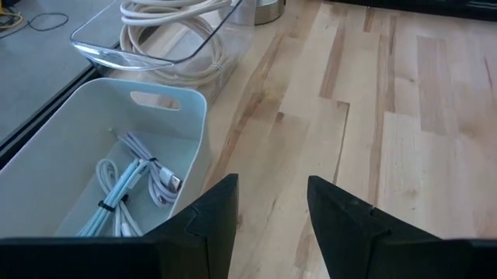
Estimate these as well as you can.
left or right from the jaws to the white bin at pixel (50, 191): Left.
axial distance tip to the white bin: 11 cm.
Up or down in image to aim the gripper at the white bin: Down.
